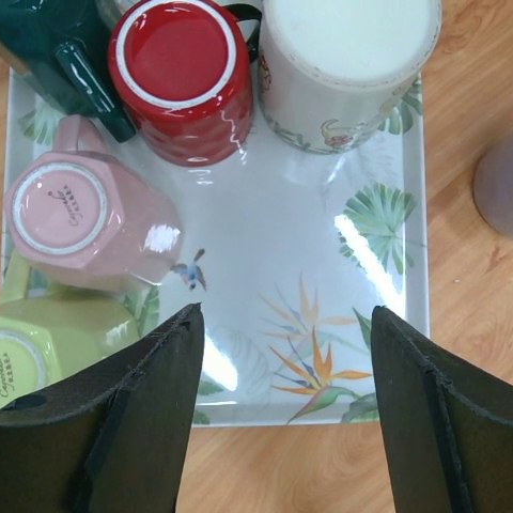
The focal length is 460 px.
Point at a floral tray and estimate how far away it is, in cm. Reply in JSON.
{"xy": [314, 259], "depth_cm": 35.4}
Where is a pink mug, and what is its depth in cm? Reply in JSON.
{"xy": [94, 227], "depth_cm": 23.2}
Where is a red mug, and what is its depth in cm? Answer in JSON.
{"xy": [180, 52], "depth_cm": 26.9}
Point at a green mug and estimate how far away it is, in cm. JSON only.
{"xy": [50, 333], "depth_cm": 23.2}
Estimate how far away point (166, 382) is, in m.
0.099
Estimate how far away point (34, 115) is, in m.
0.348
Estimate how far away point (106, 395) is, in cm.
7.7
